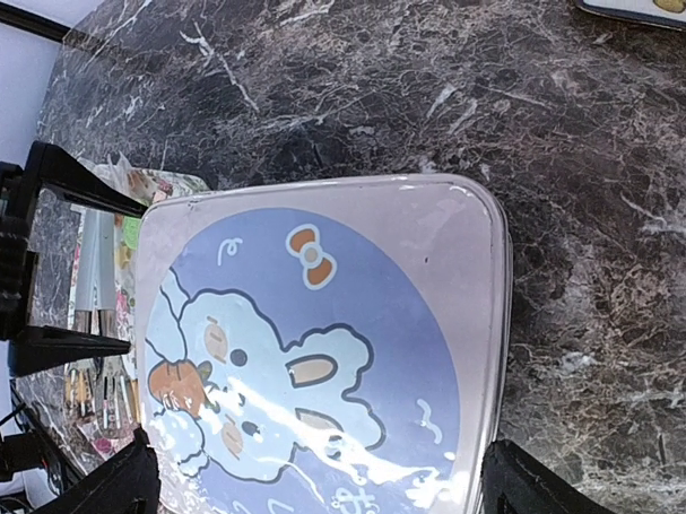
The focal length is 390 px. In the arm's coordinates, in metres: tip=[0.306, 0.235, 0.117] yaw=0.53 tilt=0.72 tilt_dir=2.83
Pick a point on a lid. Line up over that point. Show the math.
Lid: at (323, 321)
Where the gripper would land: (378, 426)
Gap right in the image ≈ -0.021 m
Gap up in the image ≈ 0.038 m
Image right, in the arm's axes = (cos(yaw), sin(yaw)) = (cos(0.53), sin(0.53)) = (0.863, 0.506)
Image up, in the arm's axes = (-sin(yaw), cos(yaw)) = (-0.506, 0.863)
Move = gap right · image right + gap up · image up = -0.021 · (0.863, 0.506) + 0.038 · (-0.506, 0.863) = (-0.037, 0.022) m
New position = tip + move = (0.306, 0.235) + (-0.037, 0.022) = (0.269, 0.257) m
Distance to move = √((-0.037)² + 0.022²) = 0.043 m
Lined up before the move (within 0.02 m)? 0.043 ≥ 0.02, so no
